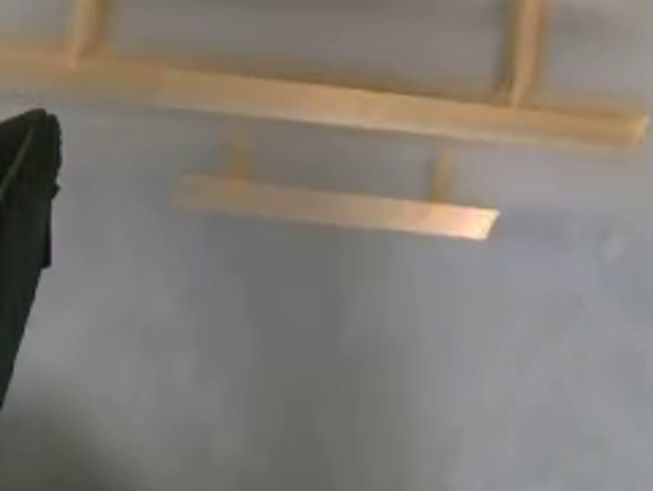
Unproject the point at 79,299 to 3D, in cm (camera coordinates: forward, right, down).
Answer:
(61.4, -16.7, 3.6)

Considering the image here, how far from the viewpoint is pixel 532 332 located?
0.599 meters

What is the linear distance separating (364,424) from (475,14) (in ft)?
1.302

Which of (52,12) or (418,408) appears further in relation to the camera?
(418,408)

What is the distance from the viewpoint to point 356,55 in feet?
0.920

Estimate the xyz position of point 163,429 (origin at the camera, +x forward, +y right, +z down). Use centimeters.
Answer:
(60.1, -10.7, 12.0)

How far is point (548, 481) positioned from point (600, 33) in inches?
15.89

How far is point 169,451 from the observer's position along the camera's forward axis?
23.60 inches

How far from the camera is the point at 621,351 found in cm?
59.8

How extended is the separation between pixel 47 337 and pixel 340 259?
205 millimetres

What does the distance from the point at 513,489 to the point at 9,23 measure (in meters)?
0.436

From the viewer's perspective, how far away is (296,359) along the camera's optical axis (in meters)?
0.600

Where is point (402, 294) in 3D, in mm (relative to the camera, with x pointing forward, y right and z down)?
(604, 51, 32)

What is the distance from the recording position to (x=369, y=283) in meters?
0.605

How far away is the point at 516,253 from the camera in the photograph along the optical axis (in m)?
0.604

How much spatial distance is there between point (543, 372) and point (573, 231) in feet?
0.314

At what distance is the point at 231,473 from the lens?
0.596 metres

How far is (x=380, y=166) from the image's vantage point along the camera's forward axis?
431 mm

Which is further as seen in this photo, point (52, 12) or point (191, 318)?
point (191, 318)

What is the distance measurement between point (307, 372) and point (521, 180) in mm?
211
